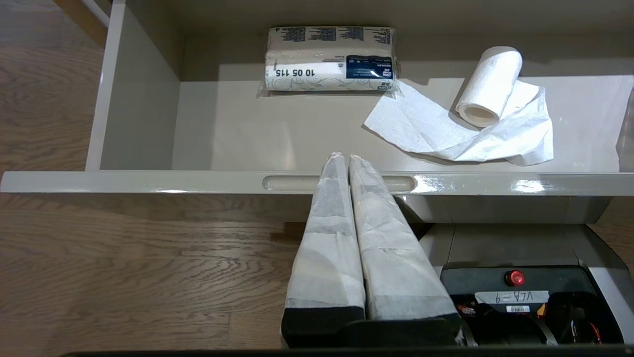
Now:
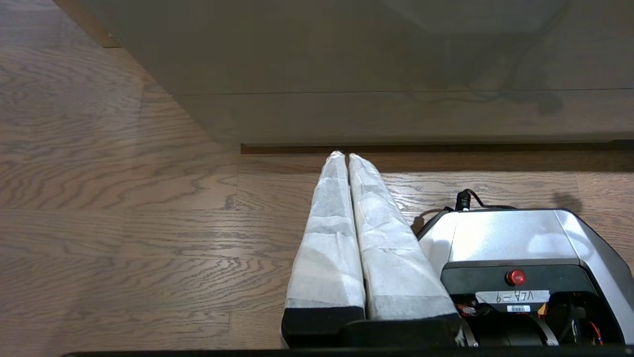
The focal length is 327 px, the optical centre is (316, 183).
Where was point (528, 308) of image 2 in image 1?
[527, 309]
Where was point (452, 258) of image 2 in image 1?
[452, 258]
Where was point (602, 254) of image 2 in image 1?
[601, 255]
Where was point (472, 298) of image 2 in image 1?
[471, 299]
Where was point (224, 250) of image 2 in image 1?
[223, 251]
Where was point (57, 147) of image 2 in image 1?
[57, 148]
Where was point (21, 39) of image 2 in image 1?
[22, 40]
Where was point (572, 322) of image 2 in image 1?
[572, 323]
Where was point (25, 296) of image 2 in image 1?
[24, 297]
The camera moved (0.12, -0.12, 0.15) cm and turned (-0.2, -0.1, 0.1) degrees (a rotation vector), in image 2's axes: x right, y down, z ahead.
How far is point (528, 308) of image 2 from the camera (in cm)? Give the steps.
Match in image 1: (527, 309)
Lens distortion: small
Corrected for the turn = (527, 309) rotated by (0.2, 0.1, -0.1) degrees = (528, 307)
Disparity in y = 307 - 308 = -1 px, too small to triangulate
Estimated depth ≈ 57.7 cm
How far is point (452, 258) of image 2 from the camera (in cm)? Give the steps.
Match in image 1: (452, 258)
Lens distortion: small
Corrected for the turn = (452, 258) rotated by (0.2, 0.1, -0.1) degrees = (453, 257)
Disparity in x = 453 - 452 = 1 px, too small to triangulate
Estimated depth ≈ 57.6 cm
